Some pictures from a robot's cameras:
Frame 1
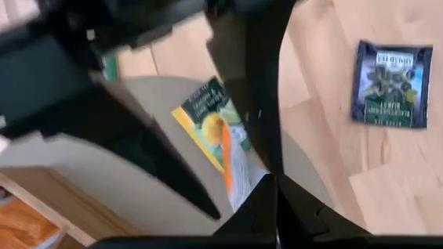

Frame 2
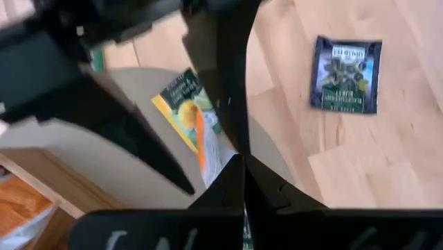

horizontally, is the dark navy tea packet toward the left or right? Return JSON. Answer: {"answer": "right"}
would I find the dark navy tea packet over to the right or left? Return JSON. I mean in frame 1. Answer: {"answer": "right"}
